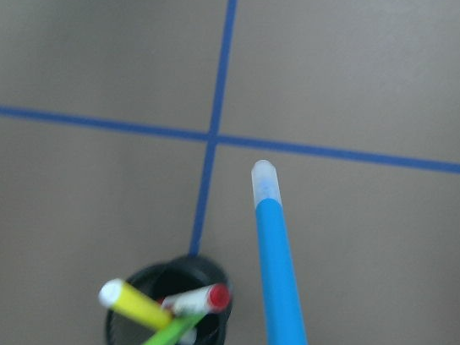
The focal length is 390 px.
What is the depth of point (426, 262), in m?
0.379
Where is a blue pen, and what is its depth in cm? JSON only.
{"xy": [287, 341], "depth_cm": 14.6}
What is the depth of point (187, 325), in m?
0.286
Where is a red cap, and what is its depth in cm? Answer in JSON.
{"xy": [219, 292], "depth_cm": 28.4}
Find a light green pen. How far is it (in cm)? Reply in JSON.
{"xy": [165, 339], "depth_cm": 26.7}
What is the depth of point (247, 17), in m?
0.426
